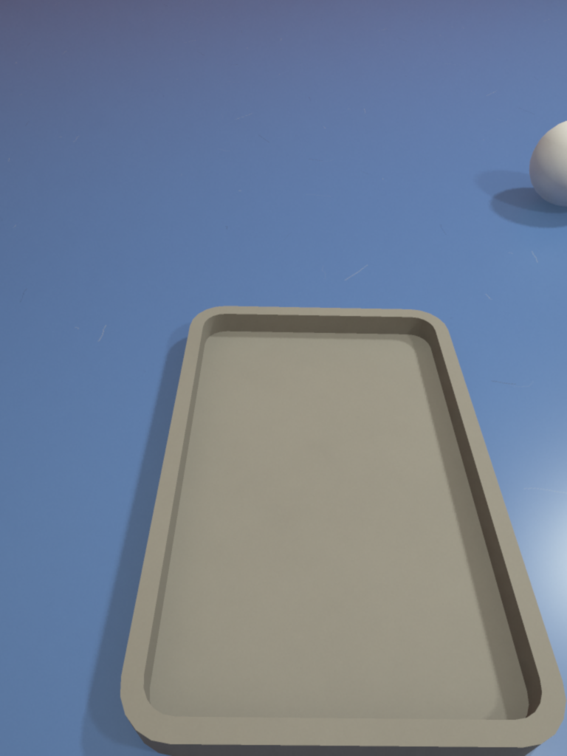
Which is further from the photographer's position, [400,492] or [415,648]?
[400,492]

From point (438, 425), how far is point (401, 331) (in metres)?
0.062

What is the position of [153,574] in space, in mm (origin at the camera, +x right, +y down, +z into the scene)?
(-42, 63, 179)

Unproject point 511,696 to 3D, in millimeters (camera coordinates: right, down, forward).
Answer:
(68, 95, 166)

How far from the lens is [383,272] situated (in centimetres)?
33.1

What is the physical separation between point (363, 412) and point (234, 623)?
0.106m

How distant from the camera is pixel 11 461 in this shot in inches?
8.95

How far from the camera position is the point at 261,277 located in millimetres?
325

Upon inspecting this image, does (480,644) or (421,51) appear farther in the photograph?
(421,51)

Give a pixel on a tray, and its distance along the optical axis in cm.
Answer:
[333, 553], 19.8 cm

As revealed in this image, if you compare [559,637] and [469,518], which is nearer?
[559,637]

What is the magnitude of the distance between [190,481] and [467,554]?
0.351 feet

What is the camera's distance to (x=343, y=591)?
0.188 m

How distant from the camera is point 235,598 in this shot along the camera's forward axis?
0.608 feet

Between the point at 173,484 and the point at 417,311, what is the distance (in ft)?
0.498

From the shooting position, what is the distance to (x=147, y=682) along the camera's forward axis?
0.531 ft

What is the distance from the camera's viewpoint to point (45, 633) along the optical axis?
0.588 feet

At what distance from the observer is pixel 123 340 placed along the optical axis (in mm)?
282
